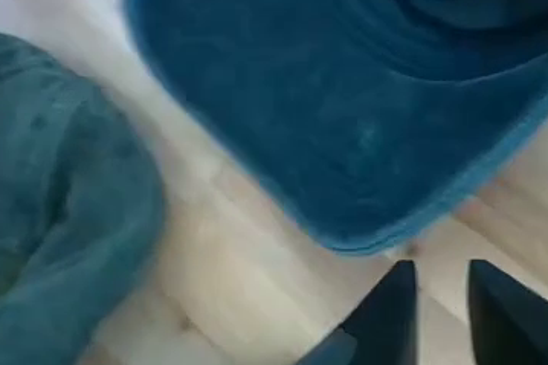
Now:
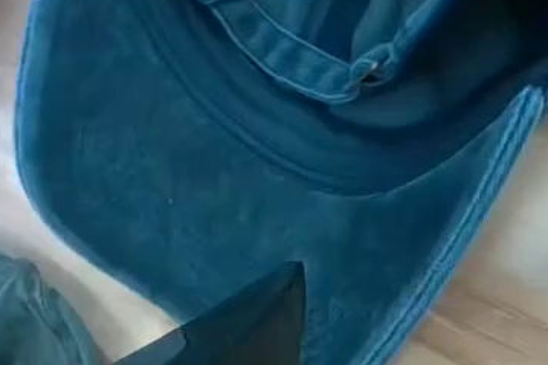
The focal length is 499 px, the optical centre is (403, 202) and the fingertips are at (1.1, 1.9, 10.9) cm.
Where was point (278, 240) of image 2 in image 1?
[347, 105]
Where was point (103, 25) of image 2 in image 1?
out of view
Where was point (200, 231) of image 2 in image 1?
[275, 84]
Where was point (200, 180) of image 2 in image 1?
[282, 39]
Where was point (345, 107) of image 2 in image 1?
[428, 0]
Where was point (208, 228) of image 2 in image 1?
[282, 83]
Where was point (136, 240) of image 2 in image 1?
[214, 81]
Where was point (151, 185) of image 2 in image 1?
[237, 35]
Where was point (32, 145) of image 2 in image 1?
out of view
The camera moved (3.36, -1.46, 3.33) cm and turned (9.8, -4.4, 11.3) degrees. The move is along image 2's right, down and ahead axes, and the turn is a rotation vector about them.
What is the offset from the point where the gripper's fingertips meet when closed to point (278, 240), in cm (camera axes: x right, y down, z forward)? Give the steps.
Same point in image 1: (347, 105)
Lens distortion: small
With the camera's turn undone = (347, 105) rotated by (-9.8, 4.4, -11.3) degrees = (377, 200)
Parallax in x = 377 − 278 = 99 px
Pixels from centre = 377 − 403 = -26 px
Depth = (focal length × move right − pixels from centre × move ahead) / parallax = (499 × 3.36 − (-26) × 3.33) / 99 = (1676.64 − (-86.58)) / 99 = 1763.22 / 99 = 17.8 cm
Right of the camera = (x − centre x) × depth / focal length = (278 − 403) × 17.8 / 499 = -4.5 cm
Down from the camera = (y − centre y) × depth / focal length = (240 − 202) × 17.8 / 499 = 1.4 cm
Offset = (right, down, depth) − fingertips = (-4.5, 1.4, 17.8) − (1.1, 1.9, 10.9) = (-5.6, -0.5, 6.9) cm
Would closing now pinch that exact spot? no
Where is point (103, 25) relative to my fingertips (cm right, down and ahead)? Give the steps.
Same point in image 1: out of view, so can't triangulate
Estimated depth ≈ 16.7 cm
Right of the camera ≈ -10.2 cm
Down from the camera ≈ -6.0 cm
Offset = (right, down, depth) − fingertips = (-10.2, -6.0, 16.7) − (1.1, 1.9, 10.9) = (-11.3, -7.9, 5.8) cm
Would closing now pinch that exact spot? no
